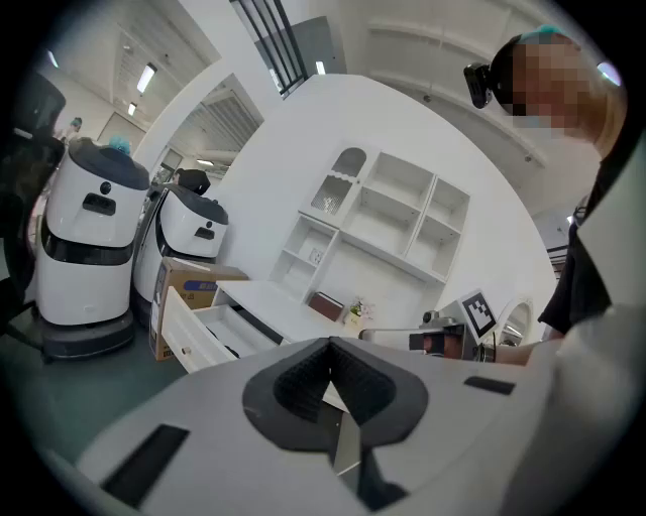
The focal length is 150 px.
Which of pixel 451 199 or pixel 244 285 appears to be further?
pixel 451 199

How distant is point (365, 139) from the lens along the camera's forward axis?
1.143 m

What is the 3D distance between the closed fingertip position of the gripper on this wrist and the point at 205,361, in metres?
0.453

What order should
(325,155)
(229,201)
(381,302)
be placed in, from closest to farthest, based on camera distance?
(381,302)
(325,155)
(229,201)

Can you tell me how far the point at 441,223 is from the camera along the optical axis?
0.765m

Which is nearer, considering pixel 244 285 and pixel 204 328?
pixel 204 328

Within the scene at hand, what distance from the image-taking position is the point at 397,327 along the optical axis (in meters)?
0.953

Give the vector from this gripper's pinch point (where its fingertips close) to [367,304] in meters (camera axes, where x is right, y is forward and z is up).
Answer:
(0.278, 0.862, -0.246)

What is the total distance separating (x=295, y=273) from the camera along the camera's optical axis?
1.125m

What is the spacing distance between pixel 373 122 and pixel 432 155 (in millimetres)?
651

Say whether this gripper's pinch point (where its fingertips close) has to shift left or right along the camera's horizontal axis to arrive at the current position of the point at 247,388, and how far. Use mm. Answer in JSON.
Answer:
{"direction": "left", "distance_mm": 41}

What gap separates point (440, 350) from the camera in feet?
0.487

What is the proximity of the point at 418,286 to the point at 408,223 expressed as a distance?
0.453 meters

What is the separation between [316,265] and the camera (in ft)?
2.876

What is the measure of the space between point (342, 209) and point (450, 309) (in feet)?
2.572

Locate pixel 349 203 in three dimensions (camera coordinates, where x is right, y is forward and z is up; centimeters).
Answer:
(14.6, 85.6, 33.7)

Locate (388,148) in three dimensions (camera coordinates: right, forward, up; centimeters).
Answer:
(54.9, 109.4, 97.4)

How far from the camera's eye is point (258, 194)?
4.234 ft

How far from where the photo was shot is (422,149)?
40.69 inches

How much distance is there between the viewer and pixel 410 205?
80.6 cm

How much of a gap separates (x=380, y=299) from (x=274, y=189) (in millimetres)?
1264

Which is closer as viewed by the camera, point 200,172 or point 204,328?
point 204,328

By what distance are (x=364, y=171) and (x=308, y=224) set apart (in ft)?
1.694

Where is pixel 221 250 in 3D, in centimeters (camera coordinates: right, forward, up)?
(-99.5, 130.1, 9.4)

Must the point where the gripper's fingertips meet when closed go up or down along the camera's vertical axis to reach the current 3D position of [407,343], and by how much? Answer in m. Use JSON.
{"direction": "down", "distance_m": 0.046}

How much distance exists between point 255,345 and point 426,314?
68.1 centimetres

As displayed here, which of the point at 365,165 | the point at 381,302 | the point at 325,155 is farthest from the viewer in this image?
the point at 325,155
